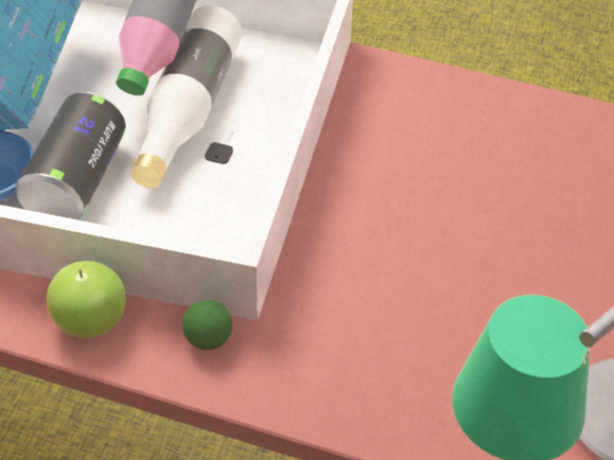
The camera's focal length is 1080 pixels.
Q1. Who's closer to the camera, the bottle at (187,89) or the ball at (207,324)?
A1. ball

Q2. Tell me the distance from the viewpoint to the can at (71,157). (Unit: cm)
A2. 98.8

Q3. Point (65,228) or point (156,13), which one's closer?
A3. point (65,228)

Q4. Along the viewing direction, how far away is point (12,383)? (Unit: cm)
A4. 177.6

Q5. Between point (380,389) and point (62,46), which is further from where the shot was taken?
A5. point (62,46)

